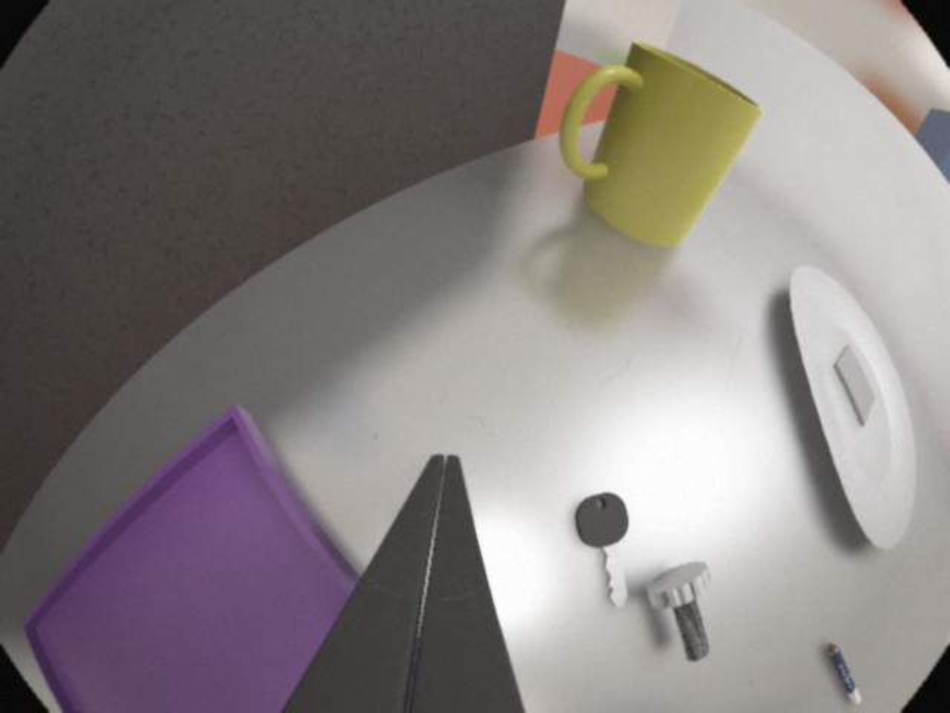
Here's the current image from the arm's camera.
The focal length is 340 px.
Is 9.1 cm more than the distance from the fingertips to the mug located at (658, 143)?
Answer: No.
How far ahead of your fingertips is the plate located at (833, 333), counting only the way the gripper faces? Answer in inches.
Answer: 3.1 in.
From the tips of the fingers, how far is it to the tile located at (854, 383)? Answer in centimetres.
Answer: 30.9 cm.
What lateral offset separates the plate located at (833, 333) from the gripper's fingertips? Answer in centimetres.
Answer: 31.5 cm to the right.
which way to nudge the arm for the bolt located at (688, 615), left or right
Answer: Right.
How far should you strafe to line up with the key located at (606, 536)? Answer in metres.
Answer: 0.057 m to the right.
